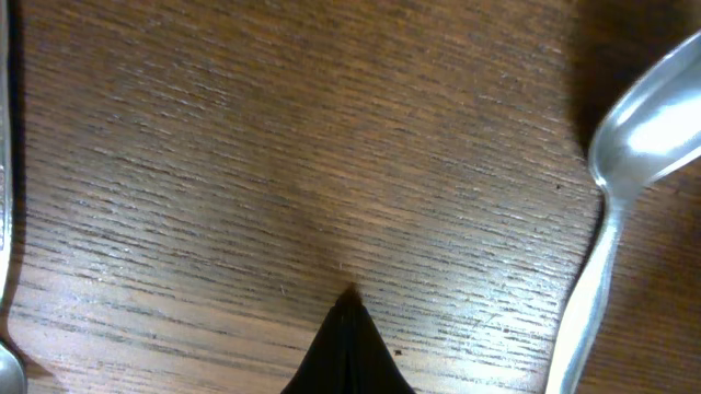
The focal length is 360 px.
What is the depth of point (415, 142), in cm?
7.8
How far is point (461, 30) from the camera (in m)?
0.070
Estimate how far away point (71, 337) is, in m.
0.098
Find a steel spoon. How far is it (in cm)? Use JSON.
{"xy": [652, 131], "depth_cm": 7.4}
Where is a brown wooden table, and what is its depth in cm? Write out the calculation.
Pixel: (275, 143)
Edge pixels: (26, 196), (599, 196)
Apparent size = 599 - 26 = 573 px
Physical size ≈ 13.5 cm
Depth = focal length * physical size / apparent size = 360 * 13.5 / 573 = 8.5 cm
